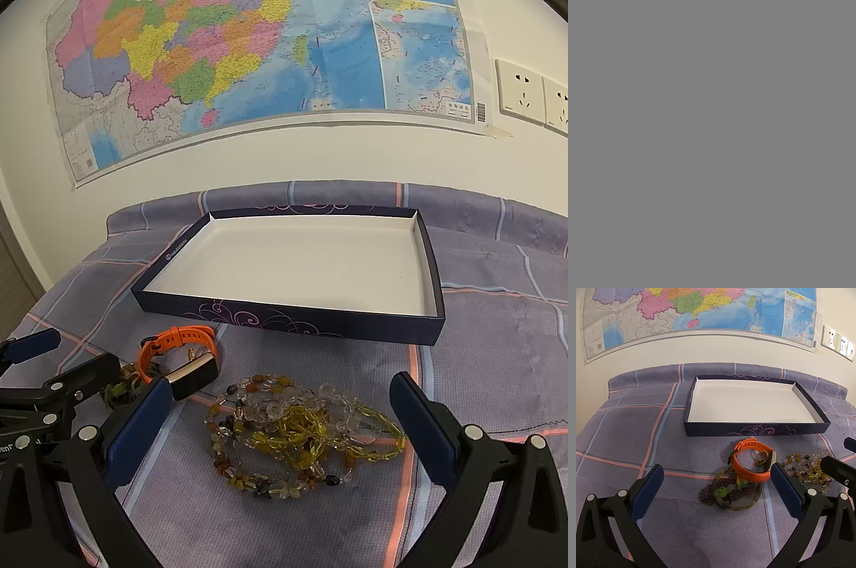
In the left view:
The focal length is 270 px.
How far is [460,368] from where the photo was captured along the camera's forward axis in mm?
160

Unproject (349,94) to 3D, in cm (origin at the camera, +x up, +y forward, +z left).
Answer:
(26.9, 30.1, -9.2)

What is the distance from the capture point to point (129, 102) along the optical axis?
38.2 centimetres

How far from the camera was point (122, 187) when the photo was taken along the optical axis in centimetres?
52.4

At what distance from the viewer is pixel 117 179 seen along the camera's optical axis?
1.681 feet

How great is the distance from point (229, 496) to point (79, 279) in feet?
1.394

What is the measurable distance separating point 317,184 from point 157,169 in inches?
12.93

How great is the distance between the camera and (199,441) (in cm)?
15.1

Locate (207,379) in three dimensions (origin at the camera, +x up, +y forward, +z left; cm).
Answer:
(-7.0, 18.5, 5.7)

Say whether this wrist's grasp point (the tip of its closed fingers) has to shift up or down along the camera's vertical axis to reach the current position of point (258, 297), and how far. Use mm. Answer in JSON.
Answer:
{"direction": "up", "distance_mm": 32}

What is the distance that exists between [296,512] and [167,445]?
0.100 metres

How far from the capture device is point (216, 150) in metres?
0.416

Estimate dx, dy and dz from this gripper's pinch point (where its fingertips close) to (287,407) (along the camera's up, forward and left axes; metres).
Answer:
(-0.026, 0.016, -0.004)

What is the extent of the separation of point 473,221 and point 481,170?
0.273 ft

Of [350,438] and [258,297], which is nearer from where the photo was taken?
[350,438]

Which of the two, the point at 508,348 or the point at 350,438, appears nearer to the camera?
the point at 350,438

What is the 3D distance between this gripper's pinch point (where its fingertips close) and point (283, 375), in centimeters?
6.5

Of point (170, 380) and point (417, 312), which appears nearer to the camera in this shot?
point (170, 380)

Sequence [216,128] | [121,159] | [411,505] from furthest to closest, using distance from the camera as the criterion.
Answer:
1. [121,159]
2. [216,128]
3. [411,505]

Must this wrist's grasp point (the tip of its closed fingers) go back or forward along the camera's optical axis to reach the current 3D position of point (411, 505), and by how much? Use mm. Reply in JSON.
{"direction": "back", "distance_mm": 30}

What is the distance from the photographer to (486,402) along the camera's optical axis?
0.133 metres

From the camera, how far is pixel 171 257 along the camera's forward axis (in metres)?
0.320

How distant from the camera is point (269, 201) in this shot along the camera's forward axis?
422mm

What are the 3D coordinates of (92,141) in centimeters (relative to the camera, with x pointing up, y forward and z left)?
(35.9, 45.8, 46.0)

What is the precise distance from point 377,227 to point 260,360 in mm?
228

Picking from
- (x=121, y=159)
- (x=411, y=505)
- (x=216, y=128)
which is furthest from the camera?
(x=121, y=159)

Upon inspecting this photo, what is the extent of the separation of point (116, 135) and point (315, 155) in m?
0.438
